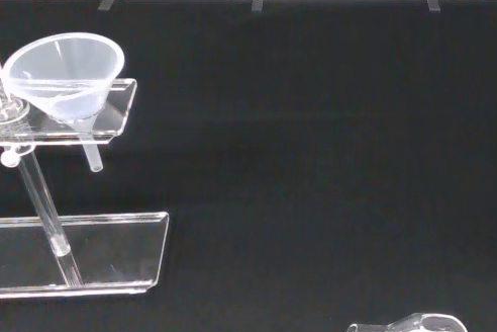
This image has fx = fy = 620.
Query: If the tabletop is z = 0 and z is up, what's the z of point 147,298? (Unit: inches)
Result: Its height is 0.0 inches.
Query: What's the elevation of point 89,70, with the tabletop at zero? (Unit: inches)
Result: It's 8.1 inches up.
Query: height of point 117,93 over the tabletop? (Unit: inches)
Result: Its height is 7.4 inches.
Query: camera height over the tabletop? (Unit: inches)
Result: The camera is at 19.4 inches.
